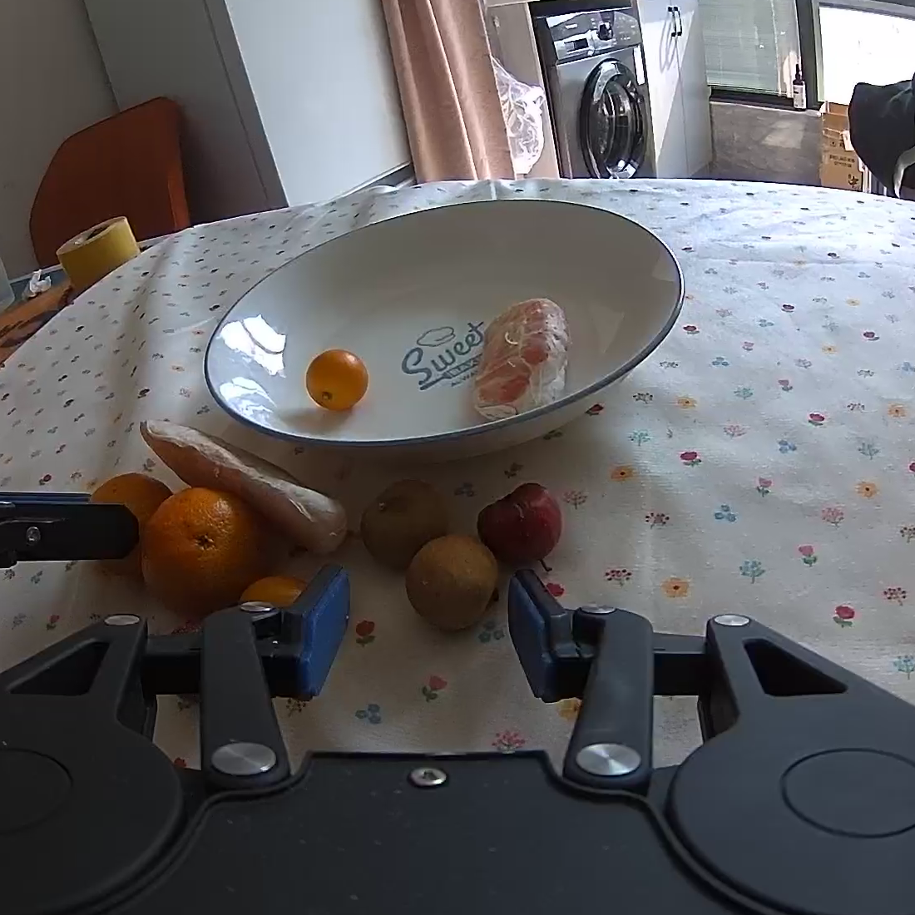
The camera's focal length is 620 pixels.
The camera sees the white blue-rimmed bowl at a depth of 326 mm.
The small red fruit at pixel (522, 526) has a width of 24 mm.
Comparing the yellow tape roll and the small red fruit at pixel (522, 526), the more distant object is the yellow tape roll.
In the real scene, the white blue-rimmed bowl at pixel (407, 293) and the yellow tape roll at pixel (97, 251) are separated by 367 mm, point to point.
